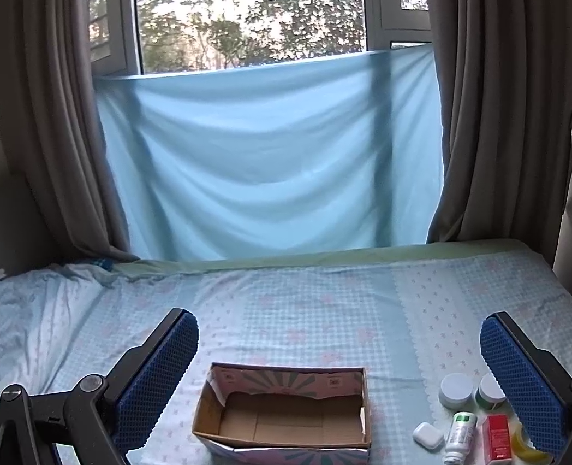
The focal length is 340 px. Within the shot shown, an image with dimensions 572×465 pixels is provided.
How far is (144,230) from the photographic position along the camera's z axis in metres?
1.397

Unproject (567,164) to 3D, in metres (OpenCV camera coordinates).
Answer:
(0.886, -0.212, 0.779)

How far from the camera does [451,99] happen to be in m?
0.847

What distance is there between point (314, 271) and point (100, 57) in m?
1.150

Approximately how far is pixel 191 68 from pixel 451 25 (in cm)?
87.6

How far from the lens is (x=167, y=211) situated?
1.329m

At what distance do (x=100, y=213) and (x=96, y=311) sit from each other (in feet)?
1.231

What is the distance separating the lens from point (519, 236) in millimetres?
1006

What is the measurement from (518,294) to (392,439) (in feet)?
1.770

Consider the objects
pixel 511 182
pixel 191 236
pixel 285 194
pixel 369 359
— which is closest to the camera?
pixel 369 359

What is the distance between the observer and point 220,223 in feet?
4.336

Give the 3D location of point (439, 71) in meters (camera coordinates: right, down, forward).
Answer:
(0.435, -0.473, 0.831)

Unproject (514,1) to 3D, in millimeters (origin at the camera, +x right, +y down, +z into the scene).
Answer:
(610, -653, 608)

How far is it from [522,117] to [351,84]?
22.18 inches

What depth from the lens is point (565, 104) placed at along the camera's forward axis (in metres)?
0.704

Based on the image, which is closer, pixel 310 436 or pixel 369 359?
pixel 310 436

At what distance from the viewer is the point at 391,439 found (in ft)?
1.752

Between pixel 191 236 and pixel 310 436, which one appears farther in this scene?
pixel 191 236

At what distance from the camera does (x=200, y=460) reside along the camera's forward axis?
1.783 feet

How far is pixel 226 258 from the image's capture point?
54.98 inches

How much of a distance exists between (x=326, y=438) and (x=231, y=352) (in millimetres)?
327

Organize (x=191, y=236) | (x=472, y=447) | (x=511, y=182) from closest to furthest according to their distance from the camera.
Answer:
(x=472, y=447) < (x=511, y=182) < (x=191, y=236)

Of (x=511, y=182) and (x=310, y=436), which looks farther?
(x=511, y=182)
